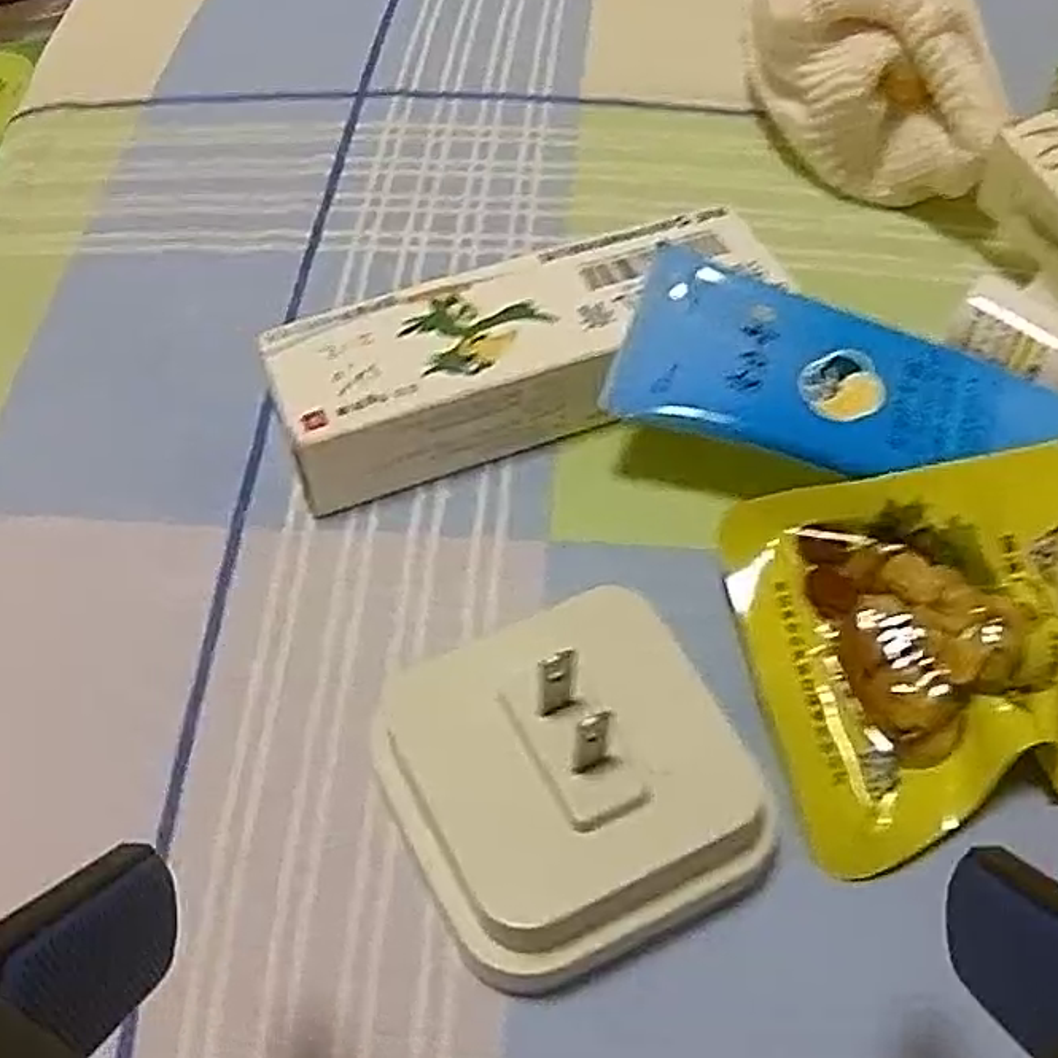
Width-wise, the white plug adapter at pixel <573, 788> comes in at 6 cm.
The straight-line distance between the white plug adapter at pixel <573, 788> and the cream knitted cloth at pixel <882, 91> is 22 cm.
